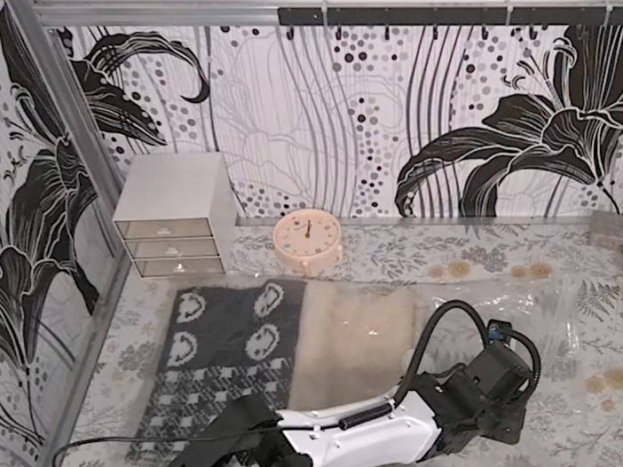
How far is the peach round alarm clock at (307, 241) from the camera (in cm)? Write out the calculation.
Edge pixels: (273, 241), (341, 241)
Actual span ≈ 12.2 cm
Span in pixels = 341 - 273 = 68 px
Focal length ≈ 650 px
Depth = focal length · actual span / span in pixels = 650 · 12.2 / 68 = 116.6 cm
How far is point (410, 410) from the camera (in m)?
0.621
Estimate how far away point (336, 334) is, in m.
1.041
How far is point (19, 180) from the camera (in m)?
0.930
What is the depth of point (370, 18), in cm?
92.6
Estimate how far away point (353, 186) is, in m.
1.227
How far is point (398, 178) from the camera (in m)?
1.207
